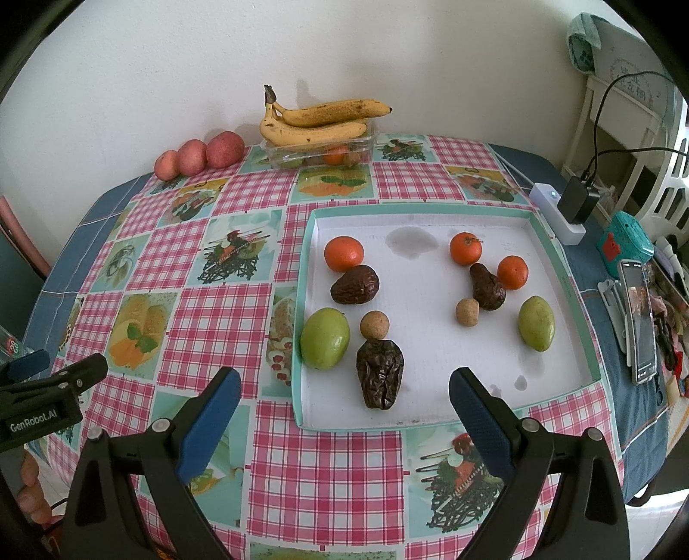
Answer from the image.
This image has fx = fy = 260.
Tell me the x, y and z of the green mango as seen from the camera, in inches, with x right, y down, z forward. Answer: (-0.6, 1.3, 7.9)
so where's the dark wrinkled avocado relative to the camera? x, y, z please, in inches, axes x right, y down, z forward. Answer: (0.4, -0.3, 9.1)
